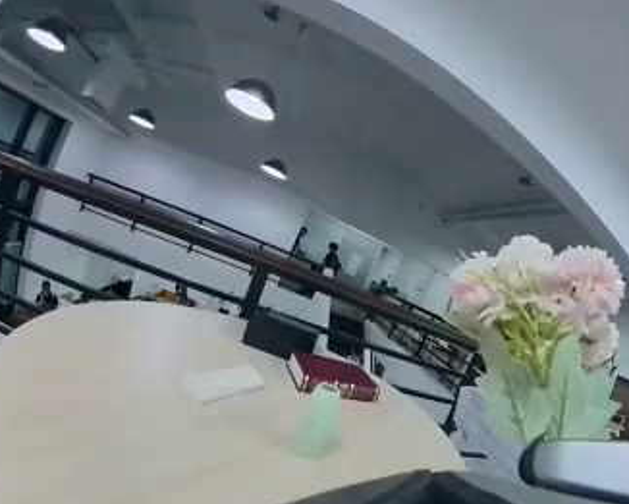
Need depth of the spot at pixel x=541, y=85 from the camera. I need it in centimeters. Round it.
The camera is 138 centimeters from the spot at pixel x=541, y=85.
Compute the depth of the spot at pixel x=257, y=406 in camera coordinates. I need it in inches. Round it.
Close to 21 inches.
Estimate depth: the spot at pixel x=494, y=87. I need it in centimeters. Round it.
Somewhere near 135 centimeters.
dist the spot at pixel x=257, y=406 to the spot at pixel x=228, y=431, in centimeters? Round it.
roughly 11 centimeters
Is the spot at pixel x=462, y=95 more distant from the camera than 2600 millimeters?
no
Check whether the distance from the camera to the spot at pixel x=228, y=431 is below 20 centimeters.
no
